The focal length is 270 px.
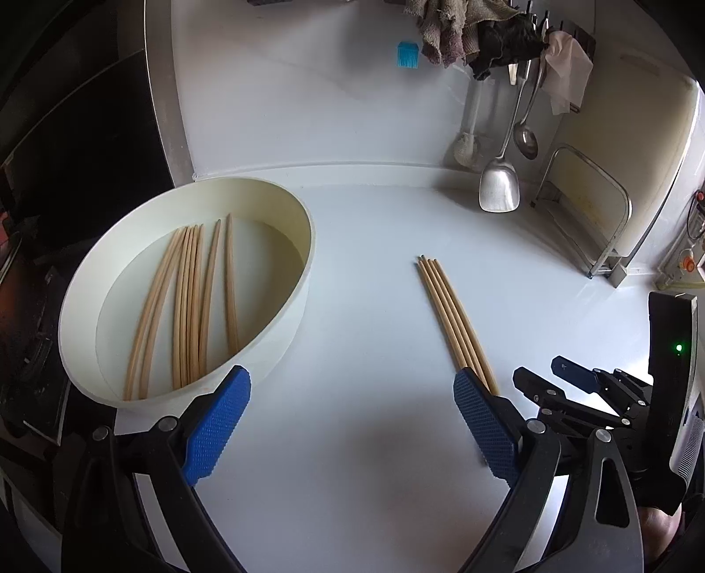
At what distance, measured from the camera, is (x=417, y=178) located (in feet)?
1.44

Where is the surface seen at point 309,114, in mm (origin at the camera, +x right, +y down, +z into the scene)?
(-65, -277, 345)

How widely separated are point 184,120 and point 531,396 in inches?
21.78

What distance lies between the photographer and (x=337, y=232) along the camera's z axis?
35.0cm

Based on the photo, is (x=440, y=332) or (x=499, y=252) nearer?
(x=440, y=332)

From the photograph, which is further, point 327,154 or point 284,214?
point 327,154

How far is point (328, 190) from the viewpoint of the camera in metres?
0.42

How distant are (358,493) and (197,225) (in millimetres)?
352

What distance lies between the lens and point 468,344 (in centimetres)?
24.5

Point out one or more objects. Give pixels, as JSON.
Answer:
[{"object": "round white basin", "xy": [282, 335]}]

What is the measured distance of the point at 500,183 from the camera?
1.210ft

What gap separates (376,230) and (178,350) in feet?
0.91

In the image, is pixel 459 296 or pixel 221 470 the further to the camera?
pixel 459 296

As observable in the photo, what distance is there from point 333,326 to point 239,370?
15.9cm

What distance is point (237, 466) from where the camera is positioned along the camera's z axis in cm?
16.7

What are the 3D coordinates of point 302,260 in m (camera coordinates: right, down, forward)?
(-0.052, -0.036, 0.277)

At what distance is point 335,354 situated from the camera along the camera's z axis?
238 millimetres

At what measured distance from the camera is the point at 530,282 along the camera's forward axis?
312 mm
